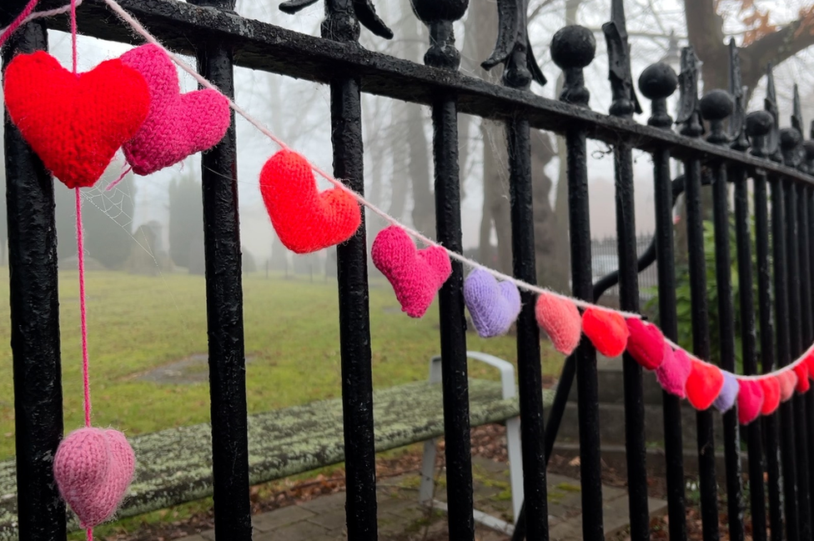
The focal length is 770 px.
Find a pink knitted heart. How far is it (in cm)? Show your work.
Position in the image: (173, 115)
Edges: (156, 45), (181, 158)
Apparent size = sqrt((181 - 156)**2 + (158 - 45)**2) = 116 px
Real size ~ 8.0 cm
Depth = focal length * real size / apparent size = 770 * 8.0 / 116 = 53.1 cm
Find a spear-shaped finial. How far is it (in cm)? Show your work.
Position in the image: (739, 99)
Edges: (733, 38), (740, 149)
Apparent size = sqrt((740 - 733)**2 + (149 - 38)**2) = 111 px
Real size ~ 16.3 cm
Depth = focal length * real size / apparent size = 770 * 16.3 / 111 = 113.1 cm
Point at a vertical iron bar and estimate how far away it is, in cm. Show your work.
Position in the image: (449, 292)
Edges: (441, 21), (462, 538)
Apparent size = sqrt((462 - 441)**2 + (538 - 21)**2) = 517 px
Real size ~ 48.0 cm
Depth = focal length * real size / apparent size = 770 * 48.0 / 517 = 71.5 cm
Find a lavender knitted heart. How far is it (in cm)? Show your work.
Position in the image: (490, 303)
Edges: (474, 269), (504, 333)
Apparent size = sqrt((504 - 474)**2 + (333 - 269)**2) = 71 px
Real size ~ 6.5 cm
Depth = focal length * real size / apparent size = 770 * 6.5 / 71 = 70.5 cm
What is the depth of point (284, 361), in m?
1.60
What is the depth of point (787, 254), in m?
1.27
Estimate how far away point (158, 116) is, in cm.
52.8
